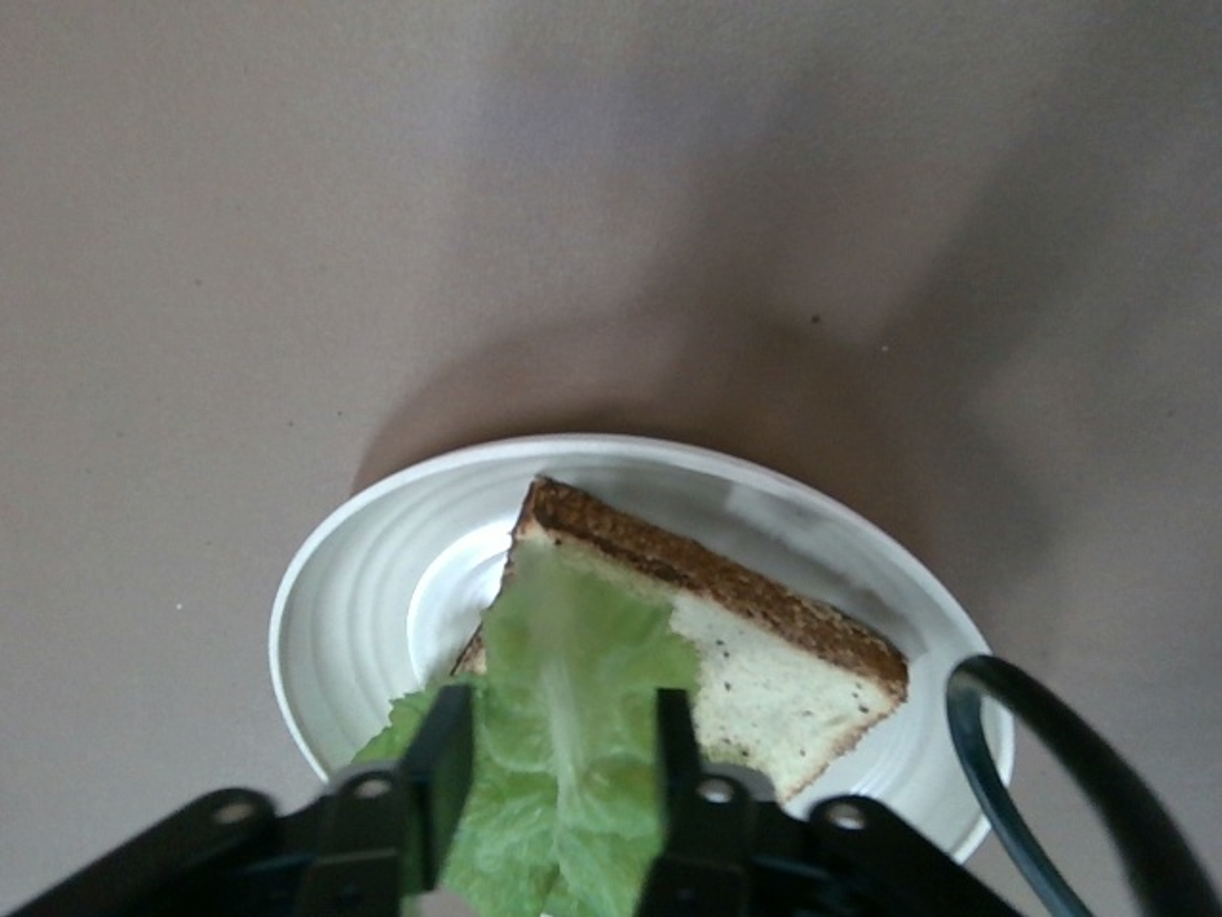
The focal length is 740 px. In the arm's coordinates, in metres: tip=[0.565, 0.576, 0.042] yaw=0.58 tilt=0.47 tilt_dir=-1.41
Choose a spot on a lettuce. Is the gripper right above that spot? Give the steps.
Lettuce: at (558, 835)
Going straight down, the gripper lands at: (578, 693)
Error right in the picture ≈ -0.004 m
Error up in the picture ≈ -0.042 m
Picture right, in the arm's axes = (cos(yaw), sin(yaw)) = (cos(0.58), sin(0.58)) = (0.836, 0.548)
Picture up, in the arm's axes = (-sin(yaw), cos(yaw)) = (-0.548, 0.836)
Move = error right × picture right + error up × picture up = -0.004 × (0.836, 0.548) + (-0.042) × (-0.548, 0.836) = (0.020, -0.037) m
New position = tip + move = (0.565, 0.576) + (0.020, -0.037) = (0.585, 0.539) m
Distance to move = √(0.020² + (-0.037)²) = 0.042 m
Lined up (within 0.02 m)? 0.042 ≥ 0.02, so no
